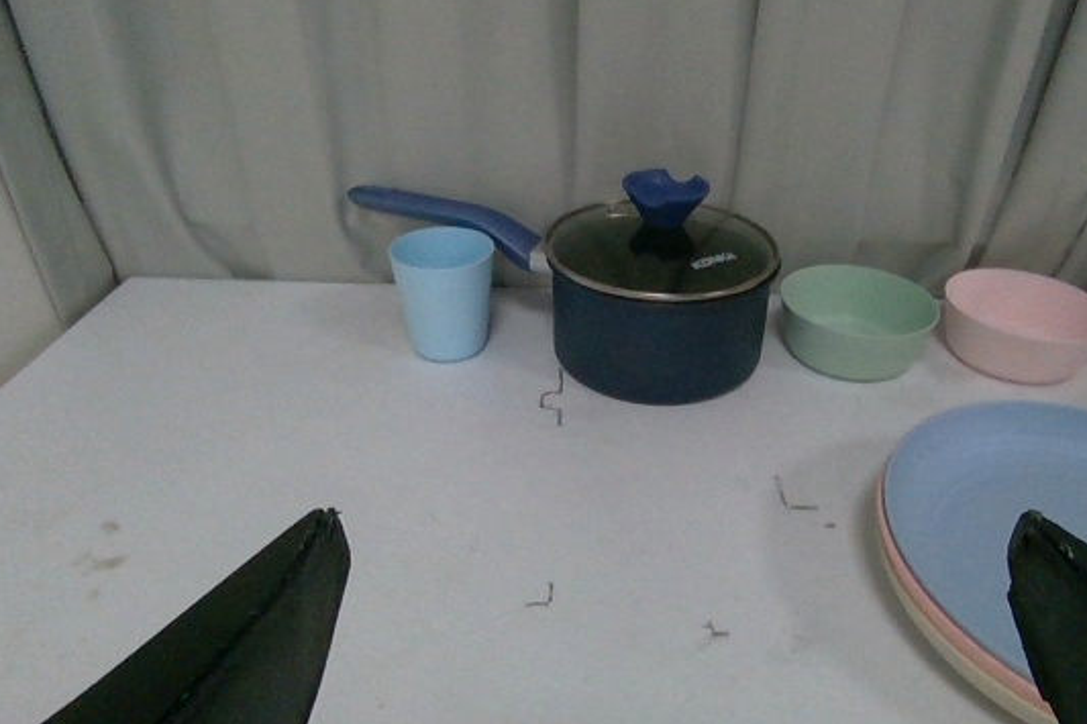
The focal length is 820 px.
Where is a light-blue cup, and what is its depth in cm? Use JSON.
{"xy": [439, 262], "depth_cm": 63.0}
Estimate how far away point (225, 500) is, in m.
0.489
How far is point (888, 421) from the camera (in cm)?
56.8
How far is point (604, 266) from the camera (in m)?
0.556
